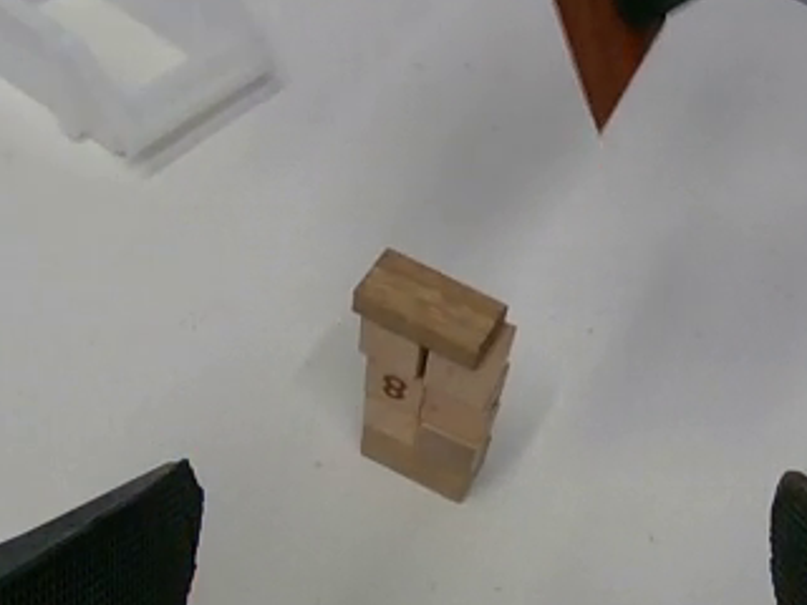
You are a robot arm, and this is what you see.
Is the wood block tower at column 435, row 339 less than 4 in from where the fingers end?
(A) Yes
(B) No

(B)

